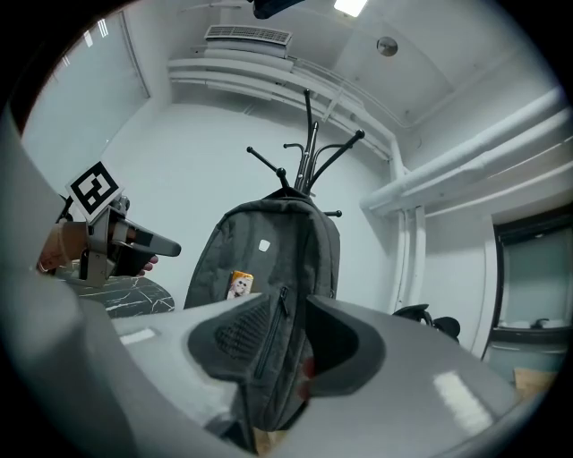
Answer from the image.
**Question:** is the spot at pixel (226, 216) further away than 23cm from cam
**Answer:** Yes

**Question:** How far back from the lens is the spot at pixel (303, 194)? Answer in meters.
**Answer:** Approximately 0.276m

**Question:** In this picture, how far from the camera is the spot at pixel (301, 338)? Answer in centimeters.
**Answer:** Approximately 14.7cm

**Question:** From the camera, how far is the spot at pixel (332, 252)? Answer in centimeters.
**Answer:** Approximately 18.3cm

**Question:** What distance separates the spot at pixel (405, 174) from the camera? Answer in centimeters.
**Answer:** Approximately 95.6cm

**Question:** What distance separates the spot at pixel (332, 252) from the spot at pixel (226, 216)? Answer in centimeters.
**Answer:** Approximately 25.3cm

